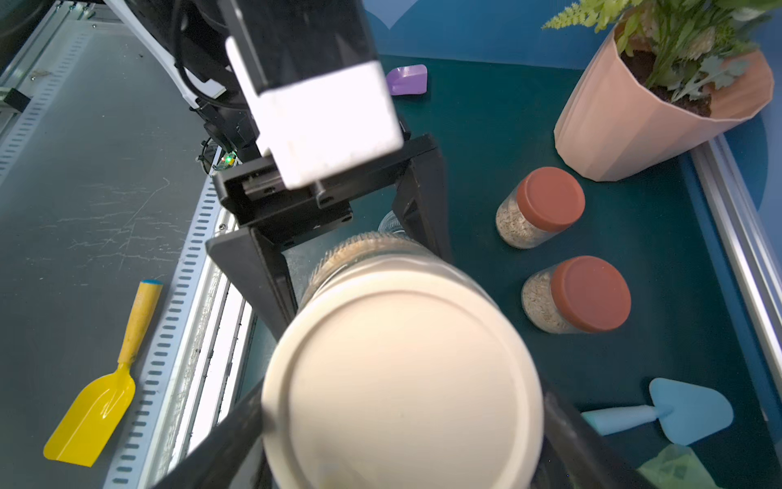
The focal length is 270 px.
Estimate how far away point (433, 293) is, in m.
0.074
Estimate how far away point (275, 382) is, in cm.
7.6
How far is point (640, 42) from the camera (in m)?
0.371
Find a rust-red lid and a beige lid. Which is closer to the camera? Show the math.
Rust-red lid: pixel (550, 194), depth: about 36.1 cm
Beige lid: pixel (403, 399), depth: about 7.7 cm
Depths: 7.7 < 36.1
Answer: beige lid
